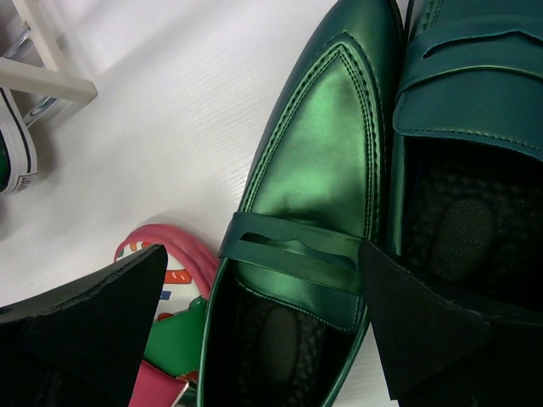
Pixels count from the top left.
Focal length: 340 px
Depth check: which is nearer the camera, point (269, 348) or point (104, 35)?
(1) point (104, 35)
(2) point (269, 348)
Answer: 2
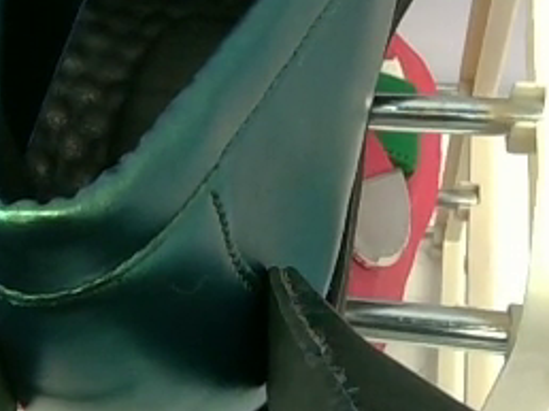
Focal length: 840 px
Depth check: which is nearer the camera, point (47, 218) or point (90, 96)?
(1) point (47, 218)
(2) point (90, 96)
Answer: 1
